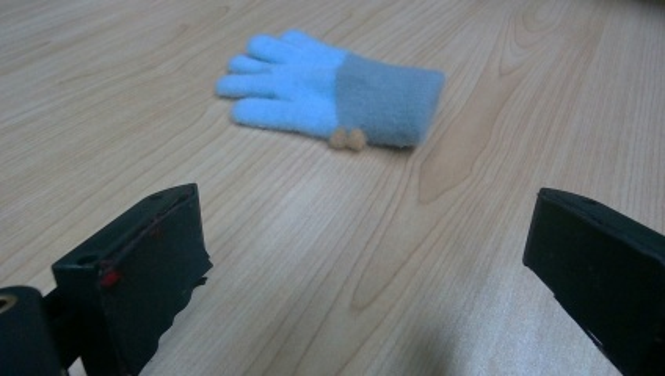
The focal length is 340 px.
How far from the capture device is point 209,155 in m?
0.17

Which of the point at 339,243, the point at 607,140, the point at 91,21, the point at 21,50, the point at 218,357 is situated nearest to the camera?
the point at 218,357

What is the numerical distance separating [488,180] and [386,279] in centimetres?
7.4

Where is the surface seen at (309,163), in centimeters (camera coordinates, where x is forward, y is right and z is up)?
(16.7, -1.0, 1.2)

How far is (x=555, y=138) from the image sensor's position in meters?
0.18

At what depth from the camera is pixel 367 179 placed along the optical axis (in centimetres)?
16.1

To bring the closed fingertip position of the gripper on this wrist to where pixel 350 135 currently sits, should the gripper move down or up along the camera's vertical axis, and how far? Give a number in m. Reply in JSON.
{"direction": "up", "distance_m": 0.033}

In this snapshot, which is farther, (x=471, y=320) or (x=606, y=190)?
(x=606, y=190)

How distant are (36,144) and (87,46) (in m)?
0.10

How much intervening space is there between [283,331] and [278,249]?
0.03 meters

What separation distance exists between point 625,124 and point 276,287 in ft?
0.70

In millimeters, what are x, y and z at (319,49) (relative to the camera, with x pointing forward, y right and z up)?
(206, -7, 84)

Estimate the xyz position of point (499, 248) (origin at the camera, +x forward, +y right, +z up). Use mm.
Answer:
(138, 69, -25)

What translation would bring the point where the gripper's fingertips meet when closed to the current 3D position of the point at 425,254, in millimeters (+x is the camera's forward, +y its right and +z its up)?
(23, 27, -20)

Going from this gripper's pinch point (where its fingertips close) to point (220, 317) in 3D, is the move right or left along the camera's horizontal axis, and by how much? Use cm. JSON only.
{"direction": "left", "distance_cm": 4.9}

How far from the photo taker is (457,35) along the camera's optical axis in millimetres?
257

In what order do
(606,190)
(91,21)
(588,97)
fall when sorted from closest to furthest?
(606,190)
(588,97)
(91,21)

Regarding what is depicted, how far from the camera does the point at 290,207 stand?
0.492 ft

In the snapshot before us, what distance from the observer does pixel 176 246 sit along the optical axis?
7.8cm

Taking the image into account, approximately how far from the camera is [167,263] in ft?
0.24

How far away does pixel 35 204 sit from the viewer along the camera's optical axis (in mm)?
149

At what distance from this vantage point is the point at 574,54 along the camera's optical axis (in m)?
0.24

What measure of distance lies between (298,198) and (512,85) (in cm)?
16.0

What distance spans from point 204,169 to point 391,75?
4.18 inches

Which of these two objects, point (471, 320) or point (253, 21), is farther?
point (253, 21)

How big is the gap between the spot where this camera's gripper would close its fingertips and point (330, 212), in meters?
0.04
